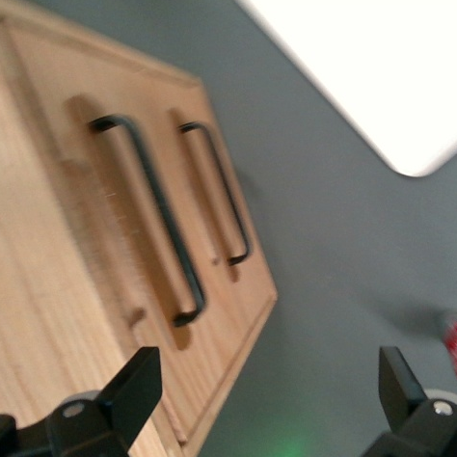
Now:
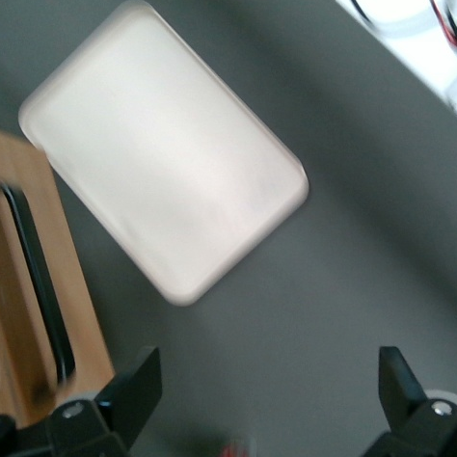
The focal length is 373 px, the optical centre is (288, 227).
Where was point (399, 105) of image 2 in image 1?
out of view
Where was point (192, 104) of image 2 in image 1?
out of view
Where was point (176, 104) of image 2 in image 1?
out of view
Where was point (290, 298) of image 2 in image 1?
out of view
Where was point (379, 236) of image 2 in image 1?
out of view
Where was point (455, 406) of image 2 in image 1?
on the gripper
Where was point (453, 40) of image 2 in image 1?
out of view
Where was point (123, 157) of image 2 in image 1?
[366, 21]
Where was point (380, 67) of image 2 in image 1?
out of view
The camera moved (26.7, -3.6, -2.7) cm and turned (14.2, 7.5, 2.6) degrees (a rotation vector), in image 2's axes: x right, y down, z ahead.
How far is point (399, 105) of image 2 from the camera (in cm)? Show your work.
Same point in image 1: out of view, so can't triangulate
Estimated depth ~ 52.5 cm
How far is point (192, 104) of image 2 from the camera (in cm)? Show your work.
Same point in image 1: out of view, so can't triangulate
Estimated depth ~ 54.0 cm
